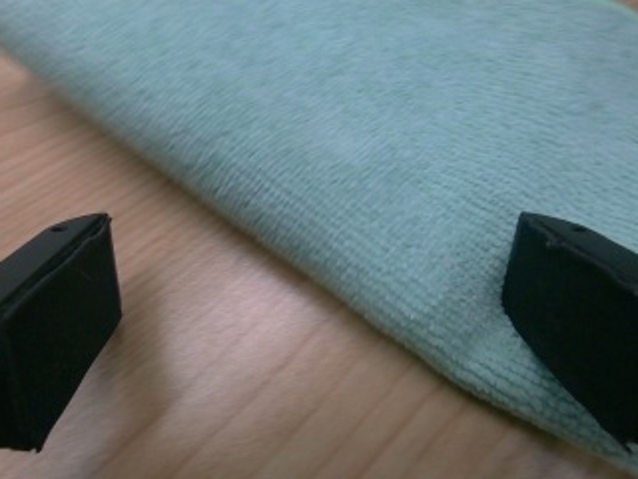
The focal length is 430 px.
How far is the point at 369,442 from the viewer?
91 mm

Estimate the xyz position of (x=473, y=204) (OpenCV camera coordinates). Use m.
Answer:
(0.033, -0.008, 0.097)

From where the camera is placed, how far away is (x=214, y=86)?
0.327 feet

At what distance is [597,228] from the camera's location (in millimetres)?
98

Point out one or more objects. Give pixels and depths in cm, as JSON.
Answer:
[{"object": "cloth", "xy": [419, 150], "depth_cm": 10.3}]

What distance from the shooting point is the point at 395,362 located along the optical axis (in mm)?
98

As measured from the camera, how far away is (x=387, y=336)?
0.10 meters

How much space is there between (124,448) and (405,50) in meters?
0.12

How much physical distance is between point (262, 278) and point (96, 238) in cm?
3.9

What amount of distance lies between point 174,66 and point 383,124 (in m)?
0.05

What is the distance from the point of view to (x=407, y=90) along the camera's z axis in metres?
0.11

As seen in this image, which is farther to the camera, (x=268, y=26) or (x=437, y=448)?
(x=268, y=26)

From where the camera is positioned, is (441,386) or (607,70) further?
(607,70)

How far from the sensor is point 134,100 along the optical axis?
9.8cm

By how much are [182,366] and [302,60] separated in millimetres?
80

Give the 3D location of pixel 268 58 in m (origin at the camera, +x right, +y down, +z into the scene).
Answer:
(-0.013, -0.045, 0.108)

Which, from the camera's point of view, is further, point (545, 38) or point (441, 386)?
point (545, 38)

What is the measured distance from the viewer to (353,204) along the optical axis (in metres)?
0.09
